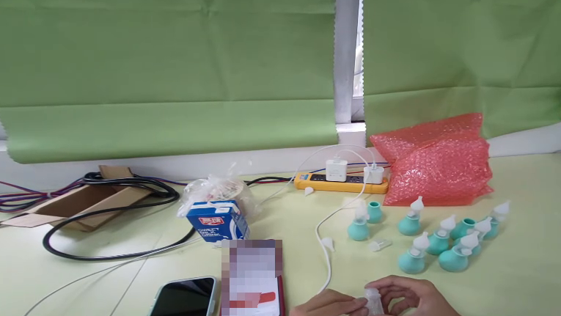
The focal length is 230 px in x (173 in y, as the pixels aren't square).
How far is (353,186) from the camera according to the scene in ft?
1.574

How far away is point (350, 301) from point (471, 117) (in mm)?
545

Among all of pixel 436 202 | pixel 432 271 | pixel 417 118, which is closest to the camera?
pixel 432 271

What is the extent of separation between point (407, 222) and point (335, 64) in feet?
1.530

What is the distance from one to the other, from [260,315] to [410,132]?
0.545 m

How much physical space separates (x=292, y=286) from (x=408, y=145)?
434 millimetres

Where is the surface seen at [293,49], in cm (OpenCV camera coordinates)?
(3.3, -28.0, 54.4)

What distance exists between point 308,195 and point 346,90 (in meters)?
0.340

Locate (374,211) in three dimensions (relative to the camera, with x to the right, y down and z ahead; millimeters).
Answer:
(170, 126, 388)

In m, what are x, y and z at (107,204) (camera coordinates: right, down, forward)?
(-0.328, 0.123, 0.508)

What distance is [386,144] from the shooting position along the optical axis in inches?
20.52

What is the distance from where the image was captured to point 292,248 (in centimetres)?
36.7

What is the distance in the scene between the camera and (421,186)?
1.391 ft

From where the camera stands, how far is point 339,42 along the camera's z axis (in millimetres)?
541

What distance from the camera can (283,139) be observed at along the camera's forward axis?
589mm

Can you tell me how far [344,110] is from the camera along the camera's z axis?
621 mm

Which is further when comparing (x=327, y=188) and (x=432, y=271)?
(x=327, y=188)

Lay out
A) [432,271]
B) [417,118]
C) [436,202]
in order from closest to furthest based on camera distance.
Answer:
[432,271] < [436,202] < [417,118]

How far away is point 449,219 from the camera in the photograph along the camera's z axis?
277 mm

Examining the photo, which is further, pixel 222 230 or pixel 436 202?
pixel 436 202

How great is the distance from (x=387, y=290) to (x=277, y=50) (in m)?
0.595

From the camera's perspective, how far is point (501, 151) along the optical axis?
1.898ft

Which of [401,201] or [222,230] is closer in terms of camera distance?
[222,230]
